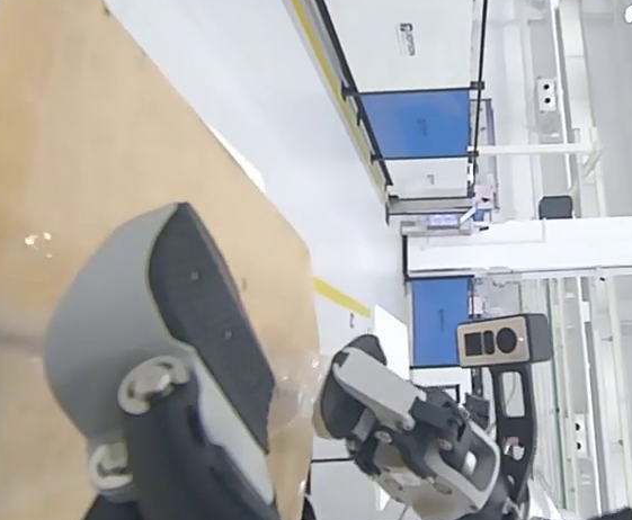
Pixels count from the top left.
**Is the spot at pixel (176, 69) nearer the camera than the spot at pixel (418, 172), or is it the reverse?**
The spot at pixel (176, 69)

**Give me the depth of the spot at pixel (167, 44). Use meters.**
1.87 m

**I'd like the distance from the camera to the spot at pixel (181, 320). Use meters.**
0.09 m

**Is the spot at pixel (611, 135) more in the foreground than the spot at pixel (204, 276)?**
No

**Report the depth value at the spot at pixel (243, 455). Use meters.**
0.09 m

